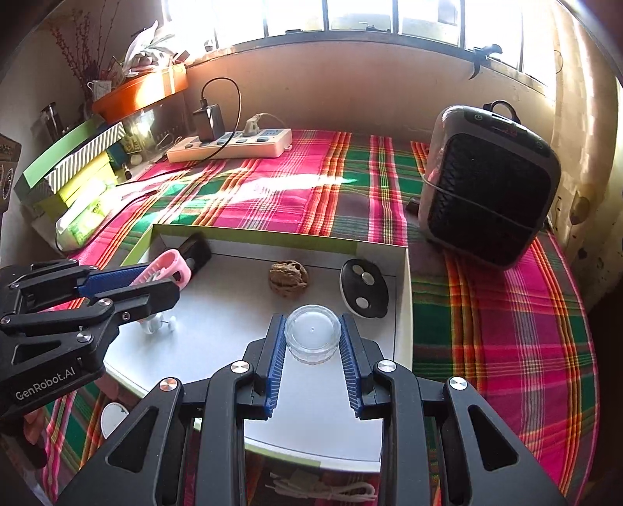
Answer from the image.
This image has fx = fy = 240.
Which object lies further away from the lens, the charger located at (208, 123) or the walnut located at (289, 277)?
the charger

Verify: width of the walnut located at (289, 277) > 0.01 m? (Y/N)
Y

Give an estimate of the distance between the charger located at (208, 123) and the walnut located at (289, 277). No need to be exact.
roughly 0.36 m

